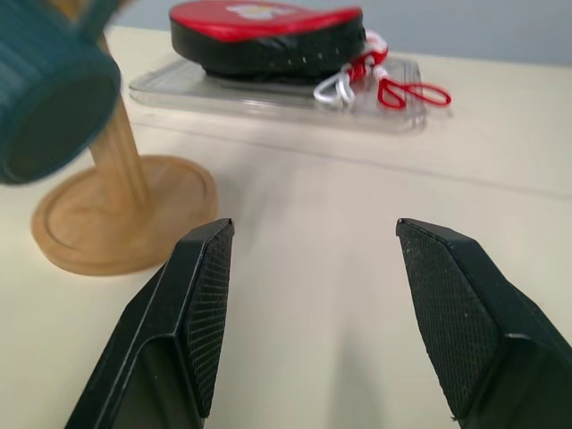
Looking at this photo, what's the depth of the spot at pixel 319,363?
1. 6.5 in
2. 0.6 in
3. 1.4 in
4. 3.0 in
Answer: 1
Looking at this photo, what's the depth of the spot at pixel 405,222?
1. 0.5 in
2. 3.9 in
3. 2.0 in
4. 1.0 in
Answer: 2
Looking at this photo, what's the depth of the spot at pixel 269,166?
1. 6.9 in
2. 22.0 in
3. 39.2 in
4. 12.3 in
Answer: 4
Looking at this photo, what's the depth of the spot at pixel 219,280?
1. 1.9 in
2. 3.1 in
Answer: 2
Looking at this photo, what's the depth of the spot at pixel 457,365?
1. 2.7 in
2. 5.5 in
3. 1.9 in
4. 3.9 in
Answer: 1
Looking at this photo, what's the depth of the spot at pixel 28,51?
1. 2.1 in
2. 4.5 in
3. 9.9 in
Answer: 2
